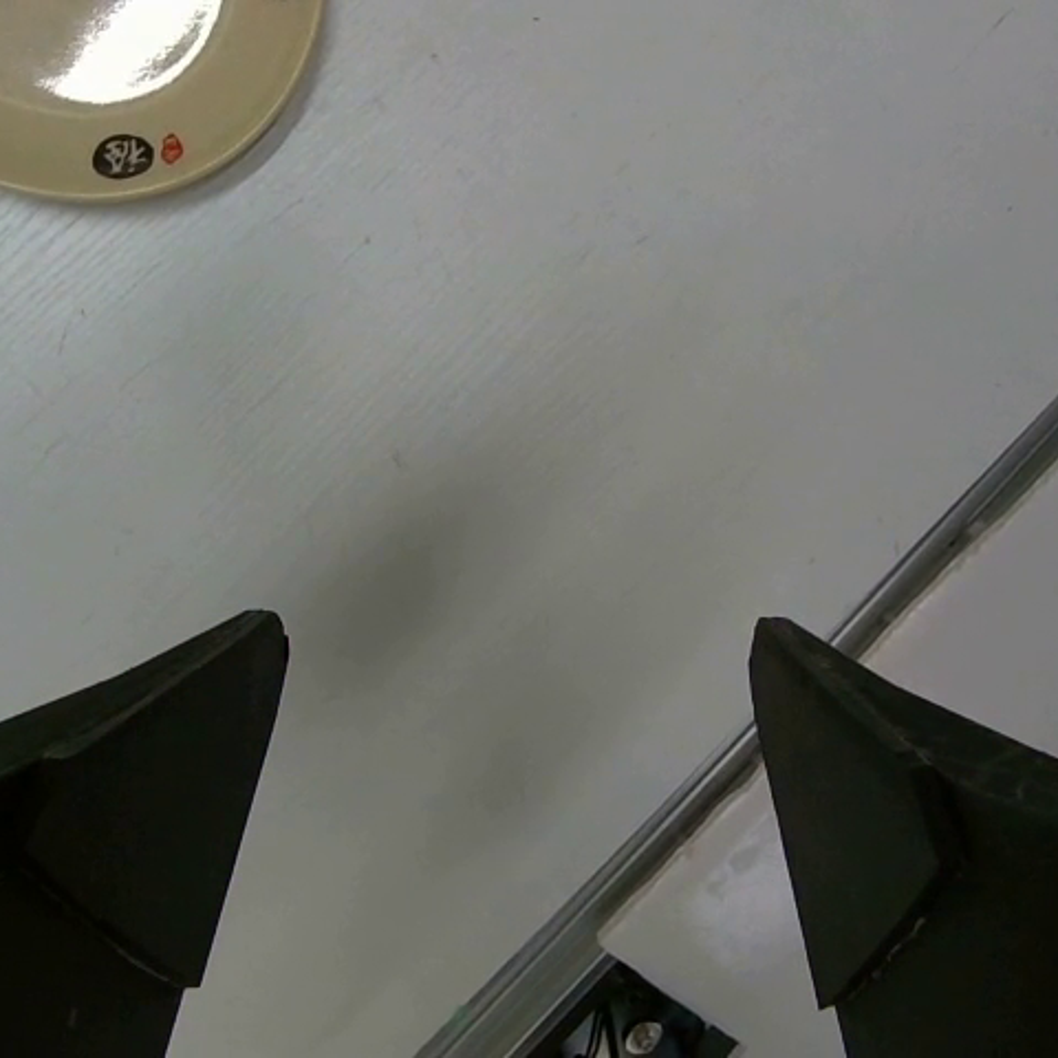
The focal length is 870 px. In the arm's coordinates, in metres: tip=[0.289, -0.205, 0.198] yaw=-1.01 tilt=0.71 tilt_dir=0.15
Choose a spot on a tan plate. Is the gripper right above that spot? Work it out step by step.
Tan plate: pixel (82, 100)
Going straight down, the gripper lands at: (373, 468)
Error right in the picture ≈ -0.083 m
Error up in the picture ≈ 0.120 m
Picture right, in the arm's axes = (cos(yaw), sin(yaw)) = (cos(-1.01), sin(-1.01)) = (0.532, -0.847)
Picture up, in the arm's axes = (-sin(yaw), cos(yaw)) = (0.847, 0.532)
Move = error right * picture right + error up * picture up = -0.083 * (0.532, -0.847) + 0.120 * (0.847, 0.532) = (0.057, 0.134) m
Goal = tip + move = (0.289, -0.205) + (0.057, 0.134) = (0.346, -0.071) m
Distance to move = sqrt(0.057^2 + 0.134^2) = 0.146 m
Lined up (within 0.02 m)? 0.146 >= 0.02, so no
